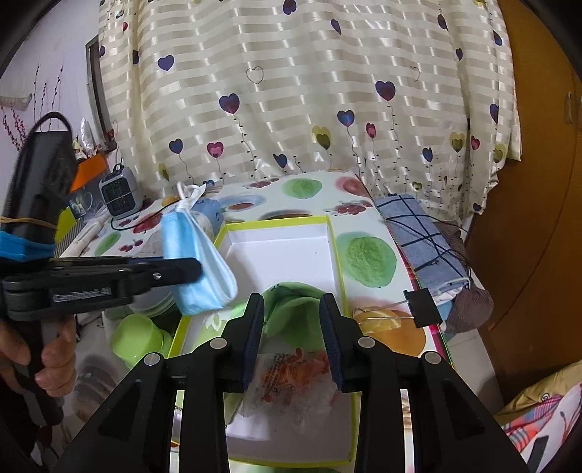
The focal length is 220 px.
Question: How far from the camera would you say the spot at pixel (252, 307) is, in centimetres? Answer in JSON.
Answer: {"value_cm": 10.2}

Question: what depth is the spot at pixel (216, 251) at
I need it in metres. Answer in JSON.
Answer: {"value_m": 0.165}

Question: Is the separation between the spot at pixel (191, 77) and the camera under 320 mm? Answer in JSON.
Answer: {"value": false}

